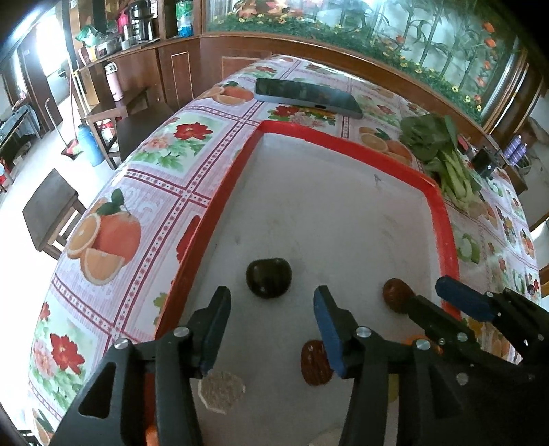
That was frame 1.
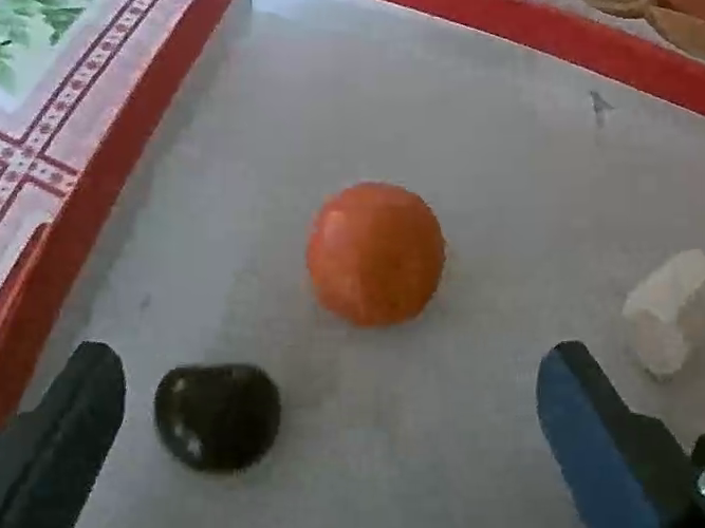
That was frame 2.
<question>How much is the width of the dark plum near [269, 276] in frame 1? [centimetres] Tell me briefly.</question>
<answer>roughly 2.8 centimetres</answer>
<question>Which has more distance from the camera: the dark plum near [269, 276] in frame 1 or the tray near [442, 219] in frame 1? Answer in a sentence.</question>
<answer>I'd go with the tray.</answer>
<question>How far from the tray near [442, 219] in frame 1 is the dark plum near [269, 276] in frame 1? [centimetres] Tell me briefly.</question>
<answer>About 18.0 centimetres apart.</answer>
